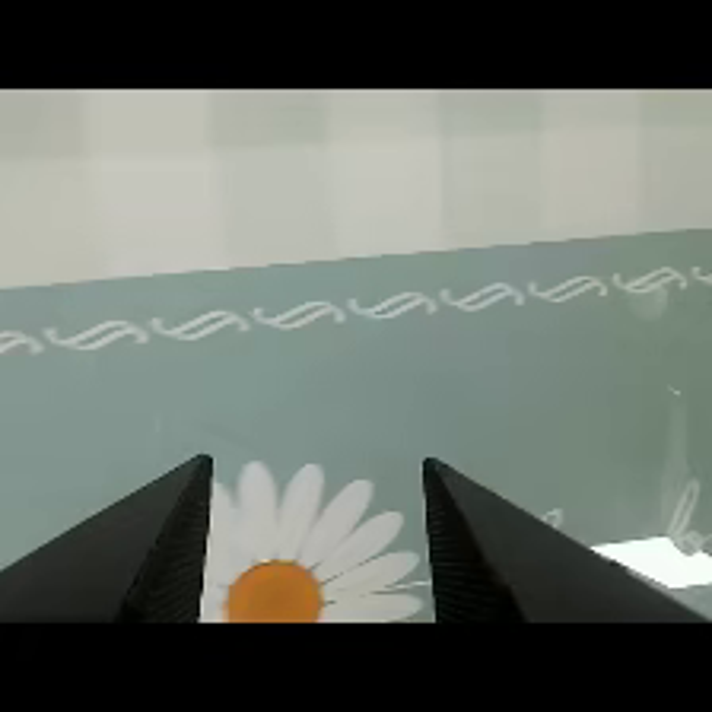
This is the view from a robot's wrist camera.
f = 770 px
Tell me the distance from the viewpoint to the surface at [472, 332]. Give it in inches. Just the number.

11.4

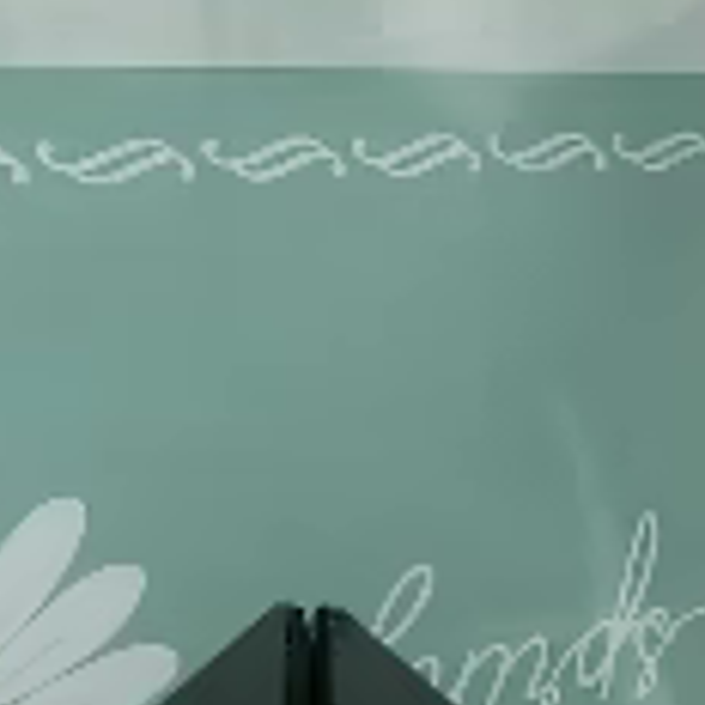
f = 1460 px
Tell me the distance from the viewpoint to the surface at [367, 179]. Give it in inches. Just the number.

12.7

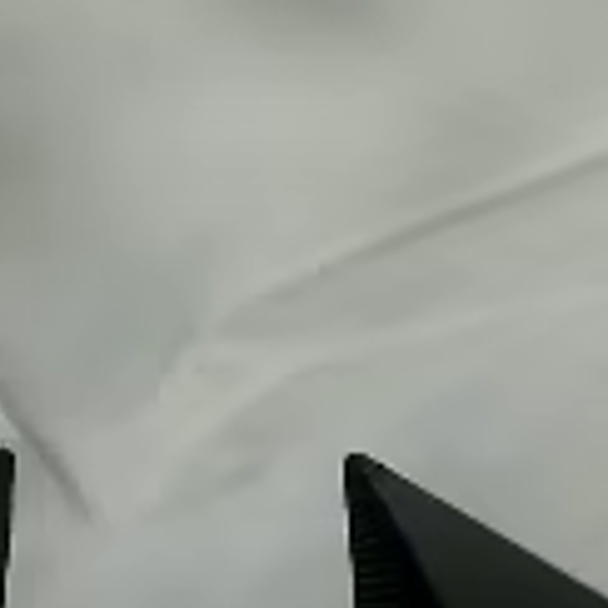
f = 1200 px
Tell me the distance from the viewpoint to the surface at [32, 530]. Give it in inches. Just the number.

8.8

